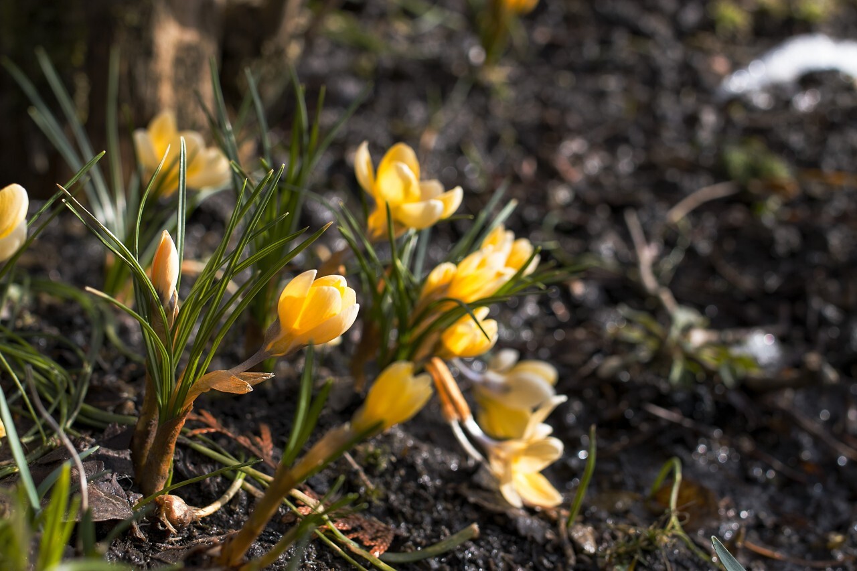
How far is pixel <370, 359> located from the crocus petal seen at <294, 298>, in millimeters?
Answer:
~142 millimeters
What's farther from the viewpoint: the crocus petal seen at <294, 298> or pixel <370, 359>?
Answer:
My answer is pixel <370, 359>.
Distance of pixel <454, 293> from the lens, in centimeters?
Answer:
45.9 centimeters or so.
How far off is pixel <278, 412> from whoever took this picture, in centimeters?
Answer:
Somewhere near 51.1 centimeters.
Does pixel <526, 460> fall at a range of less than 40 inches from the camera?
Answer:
yes
